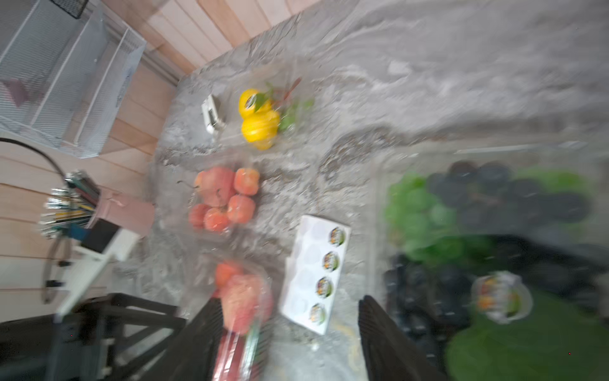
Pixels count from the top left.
Looking down the gripper's axis, the fingertips are behind the grape box at (478, 210) by six centimetres.
To line up with the grape box at (478, 210), the gripper must shift right.
